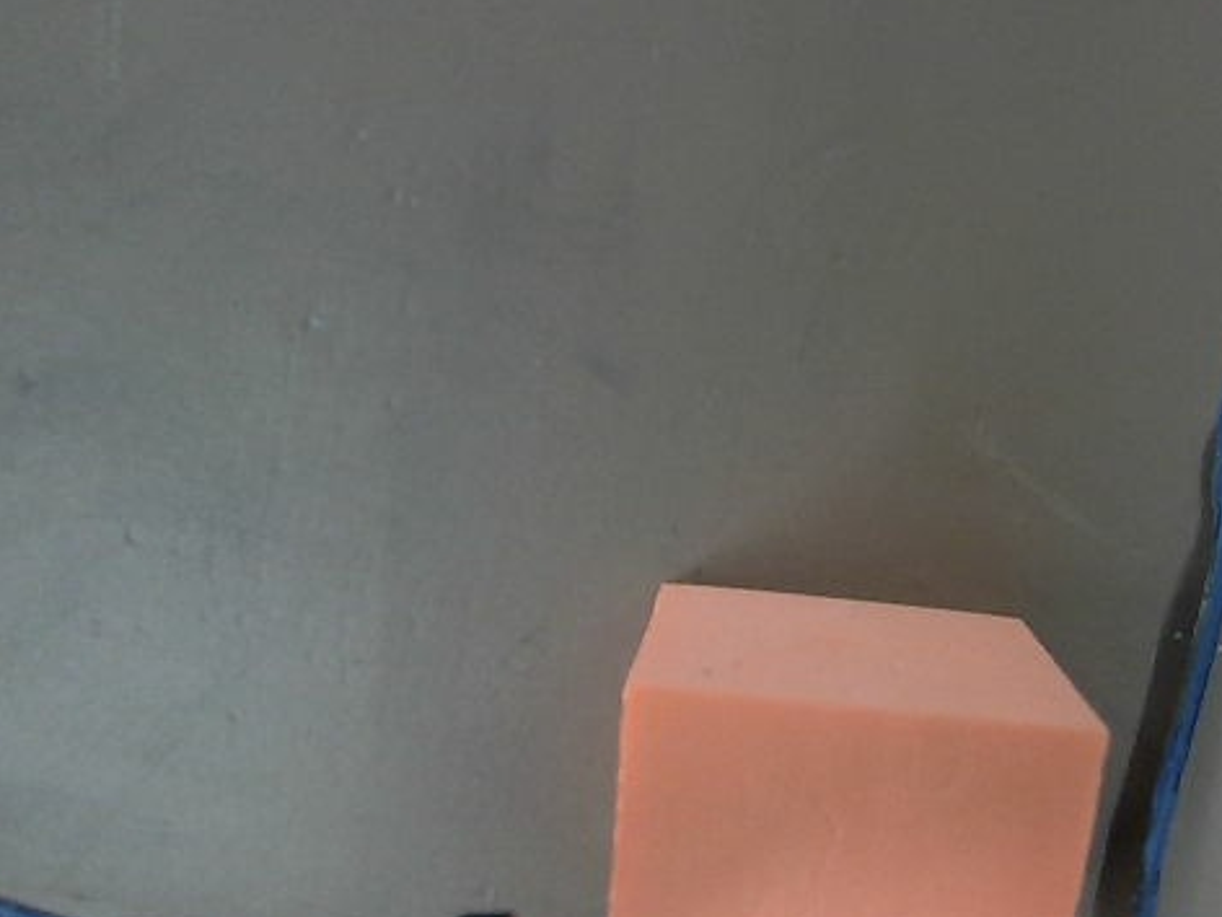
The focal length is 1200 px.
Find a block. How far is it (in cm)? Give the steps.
Pixel: (850, 889)
Opposite edges: (614, 849), (1084, 889)
Size in the image = √((1084 - 614)² + (889 - 849)²) = 472 px
Real size ≈ 5.9 cm
Depth = focal length · real size / size in the image = 1200 · 5.9 / 472 = 15.0 cm
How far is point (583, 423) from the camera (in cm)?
20.0
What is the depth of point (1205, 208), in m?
0.194
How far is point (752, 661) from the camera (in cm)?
16.2
